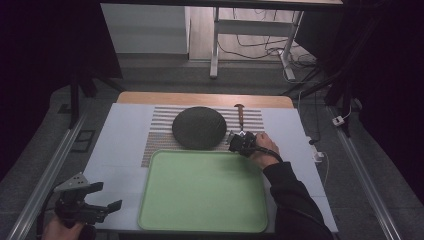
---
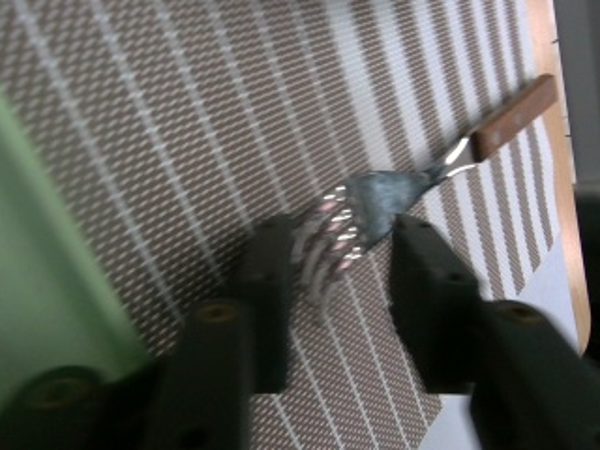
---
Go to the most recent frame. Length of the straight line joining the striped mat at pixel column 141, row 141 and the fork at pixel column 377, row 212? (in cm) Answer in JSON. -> {"result_cm": 6.6}
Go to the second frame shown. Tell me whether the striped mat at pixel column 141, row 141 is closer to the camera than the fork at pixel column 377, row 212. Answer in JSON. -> {"result": true}
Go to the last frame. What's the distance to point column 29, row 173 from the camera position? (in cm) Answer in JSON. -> {"result_cm": 6.6}
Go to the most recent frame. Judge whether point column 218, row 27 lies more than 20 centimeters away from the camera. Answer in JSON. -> {"result": false}
